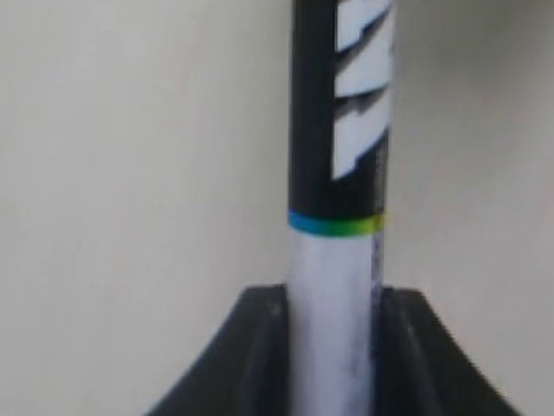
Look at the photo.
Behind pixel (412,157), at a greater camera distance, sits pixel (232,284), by 29 mm.
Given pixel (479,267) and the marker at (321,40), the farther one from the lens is pixel (479,267).
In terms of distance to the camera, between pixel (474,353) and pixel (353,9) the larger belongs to pixel (474,353).
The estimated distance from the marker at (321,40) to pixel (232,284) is 105 mm.
